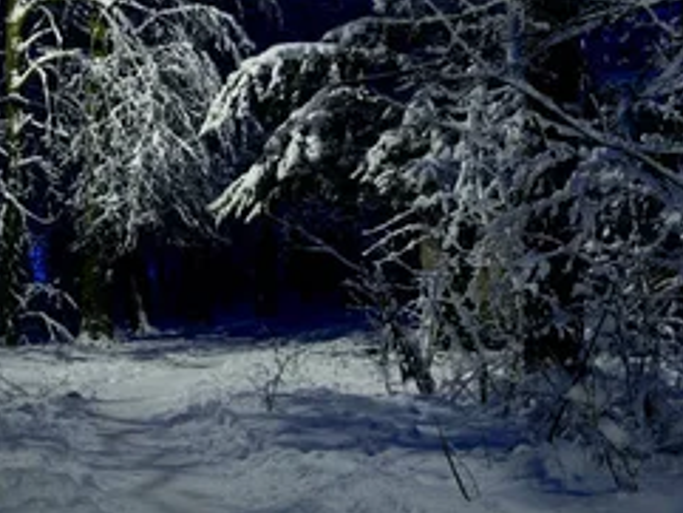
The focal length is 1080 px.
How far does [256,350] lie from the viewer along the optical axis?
16122mm

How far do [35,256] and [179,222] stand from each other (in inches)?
233

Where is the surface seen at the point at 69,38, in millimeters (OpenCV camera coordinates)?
(-4996, -4098, 21140)

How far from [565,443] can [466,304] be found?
2123 millimetres

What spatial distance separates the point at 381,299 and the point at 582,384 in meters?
2.88

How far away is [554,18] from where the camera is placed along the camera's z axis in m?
7.50

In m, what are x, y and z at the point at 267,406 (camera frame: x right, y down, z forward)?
(-0.57, 1.22, 9.01)

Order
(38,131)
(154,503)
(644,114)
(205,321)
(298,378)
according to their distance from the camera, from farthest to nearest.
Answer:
(205,321), (38,131), (298,378), (644,114), (154,503)

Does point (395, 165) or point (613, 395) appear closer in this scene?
point (613, 395)

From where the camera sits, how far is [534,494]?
223 inches

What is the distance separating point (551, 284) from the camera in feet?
24.4

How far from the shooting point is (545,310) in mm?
7560

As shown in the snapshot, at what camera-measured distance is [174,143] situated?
17.1 m

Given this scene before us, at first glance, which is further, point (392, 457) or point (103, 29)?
point (103, 29)

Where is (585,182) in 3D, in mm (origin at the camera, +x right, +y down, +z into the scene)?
(1171, -354, 5080)

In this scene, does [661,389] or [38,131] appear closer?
[661,389]

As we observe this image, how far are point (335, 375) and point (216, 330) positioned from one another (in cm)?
1192

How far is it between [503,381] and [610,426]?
9.45 ft

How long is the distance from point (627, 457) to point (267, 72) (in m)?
9.42

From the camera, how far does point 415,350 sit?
9.06 meters

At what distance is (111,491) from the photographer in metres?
6.21

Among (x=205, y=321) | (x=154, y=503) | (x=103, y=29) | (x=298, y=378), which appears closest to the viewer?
(x=154, y=503)

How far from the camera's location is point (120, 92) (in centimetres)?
1674
